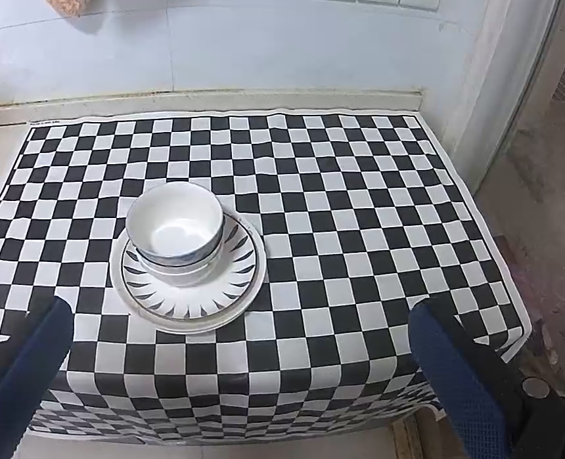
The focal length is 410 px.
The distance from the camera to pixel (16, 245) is 574 mm.
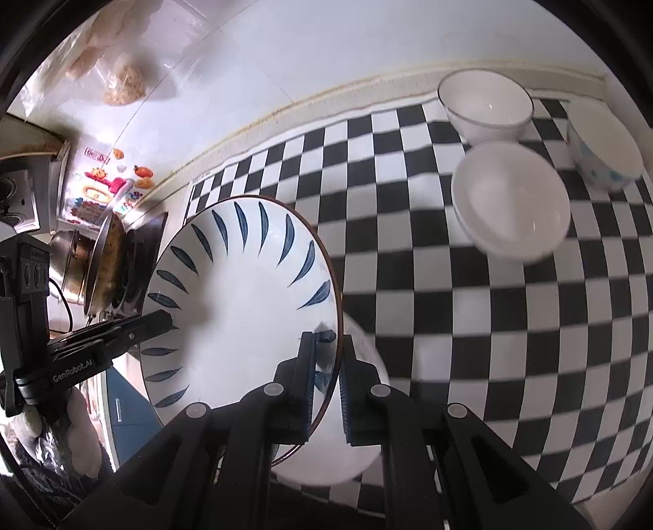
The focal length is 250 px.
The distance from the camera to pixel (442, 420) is 64 mm.
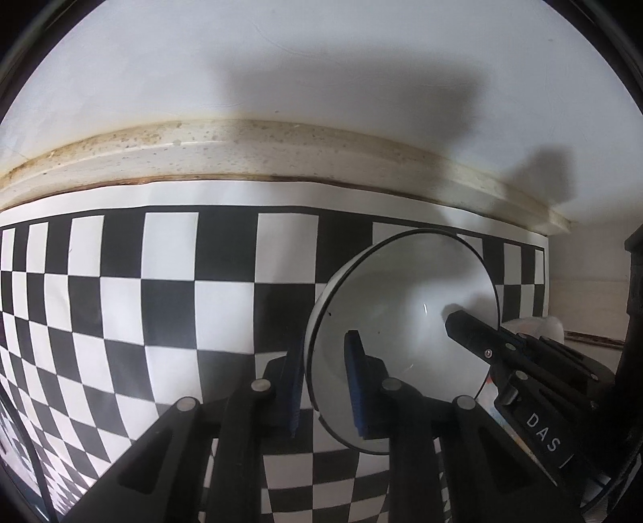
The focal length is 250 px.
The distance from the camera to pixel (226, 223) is 169 mm.
